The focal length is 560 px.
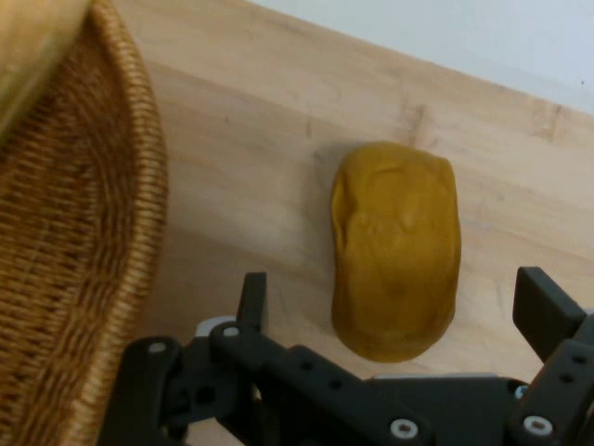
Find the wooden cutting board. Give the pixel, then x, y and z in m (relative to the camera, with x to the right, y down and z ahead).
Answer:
[277, 138], at (-0.010, -0.042, 0.279)

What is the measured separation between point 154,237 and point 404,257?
0.340 feet

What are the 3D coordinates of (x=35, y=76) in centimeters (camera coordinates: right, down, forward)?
(-9.0, -5.0, 19.6)

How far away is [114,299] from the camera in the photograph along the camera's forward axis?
190 mm

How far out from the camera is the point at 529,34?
29.7 cm

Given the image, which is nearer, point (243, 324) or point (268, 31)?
point (243, 324)

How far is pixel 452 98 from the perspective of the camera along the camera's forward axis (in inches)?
11.21

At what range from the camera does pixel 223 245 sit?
271mm

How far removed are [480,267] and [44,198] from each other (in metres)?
0.210

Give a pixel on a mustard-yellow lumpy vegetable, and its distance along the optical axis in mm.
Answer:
(397, 249), 236 mm

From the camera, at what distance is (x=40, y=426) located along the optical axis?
247 millimetres

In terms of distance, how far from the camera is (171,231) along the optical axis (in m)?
0.272

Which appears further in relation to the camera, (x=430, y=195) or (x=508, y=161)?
(x=508, y=161)

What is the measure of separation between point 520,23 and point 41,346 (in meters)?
0.285

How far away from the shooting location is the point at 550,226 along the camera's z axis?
277 mm

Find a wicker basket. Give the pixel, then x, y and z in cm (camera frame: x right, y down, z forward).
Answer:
(84, 260), at (-9.8, 1.8, 26.1)

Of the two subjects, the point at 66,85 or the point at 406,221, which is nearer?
the point at 406,221

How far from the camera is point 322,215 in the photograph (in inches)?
10.81

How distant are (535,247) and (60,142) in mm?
233

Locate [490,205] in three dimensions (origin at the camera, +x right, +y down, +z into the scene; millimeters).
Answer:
(95, -8, 277)
